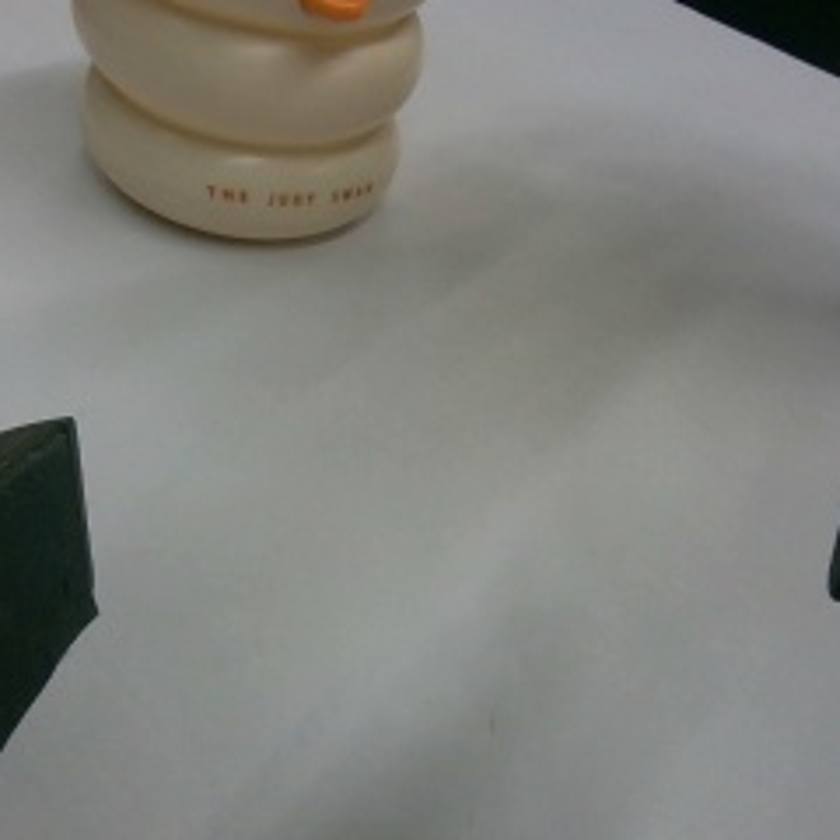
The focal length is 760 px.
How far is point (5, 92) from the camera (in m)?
0.27
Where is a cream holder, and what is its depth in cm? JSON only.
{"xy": [246, 92], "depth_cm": 19.7}
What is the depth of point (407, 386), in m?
0.21
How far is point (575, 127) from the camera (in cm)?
35.2
